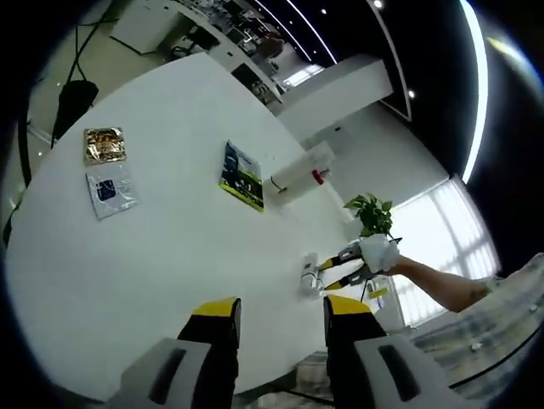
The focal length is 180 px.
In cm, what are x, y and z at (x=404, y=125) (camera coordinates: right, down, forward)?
(250.6, -158.5, 255.1)

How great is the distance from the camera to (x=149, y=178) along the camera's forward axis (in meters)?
0.195

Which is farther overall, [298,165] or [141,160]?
[298,165]

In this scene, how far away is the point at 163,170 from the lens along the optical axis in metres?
0.219

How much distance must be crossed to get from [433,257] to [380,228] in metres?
1.696

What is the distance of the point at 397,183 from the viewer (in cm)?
234.8

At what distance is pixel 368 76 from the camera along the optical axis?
78.97 inches

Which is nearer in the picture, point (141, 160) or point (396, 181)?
point (141, 160)

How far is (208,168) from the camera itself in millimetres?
307

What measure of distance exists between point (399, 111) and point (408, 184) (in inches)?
62.11

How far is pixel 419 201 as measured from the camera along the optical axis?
6.792ft

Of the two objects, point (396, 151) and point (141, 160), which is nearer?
point (141, 160)

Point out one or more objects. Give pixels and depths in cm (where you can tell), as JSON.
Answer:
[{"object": "gold packet", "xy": [105, 144]}, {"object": "clear blue packet", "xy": [111, 192]}, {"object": "red cap", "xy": [318, 177], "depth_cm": 41.7}, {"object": "potted plant", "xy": [372, 213], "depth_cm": 104.1}, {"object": "green box", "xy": [241, 176], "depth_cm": 37.7}, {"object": "table", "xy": [169, 257], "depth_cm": 17.4}]

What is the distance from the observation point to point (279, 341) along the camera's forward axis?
0.229 metres

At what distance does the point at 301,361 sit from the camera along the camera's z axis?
23.2 cm

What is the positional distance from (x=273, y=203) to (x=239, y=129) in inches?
9.76

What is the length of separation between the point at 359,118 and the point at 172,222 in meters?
4.038

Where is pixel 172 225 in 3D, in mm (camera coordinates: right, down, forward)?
(-122, 24, 198)
